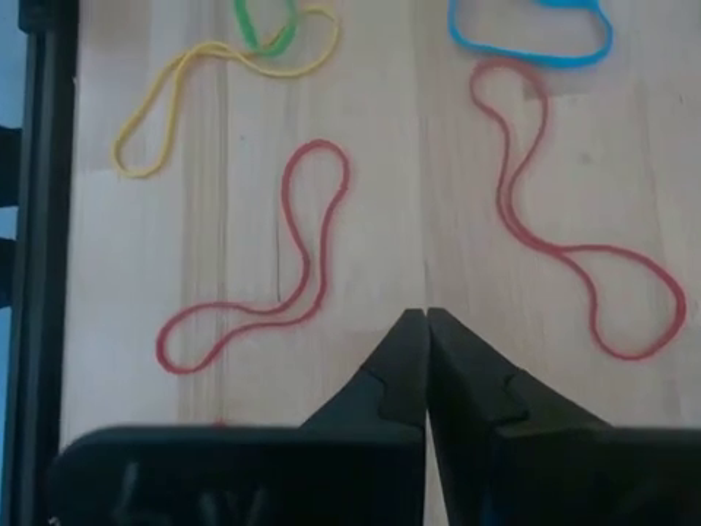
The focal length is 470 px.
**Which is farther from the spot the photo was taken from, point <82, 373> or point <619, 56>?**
Point <82, 373>

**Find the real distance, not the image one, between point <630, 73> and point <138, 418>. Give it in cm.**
26.4 centimetres

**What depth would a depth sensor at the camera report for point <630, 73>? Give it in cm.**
18.9 centimetres

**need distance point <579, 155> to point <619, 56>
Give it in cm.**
4.6 centimetres

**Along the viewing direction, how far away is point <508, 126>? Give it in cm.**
19.8 centimetres

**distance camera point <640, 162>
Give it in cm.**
18.3 centimetres

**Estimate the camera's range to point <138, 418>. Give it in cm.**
22.4 centimetres

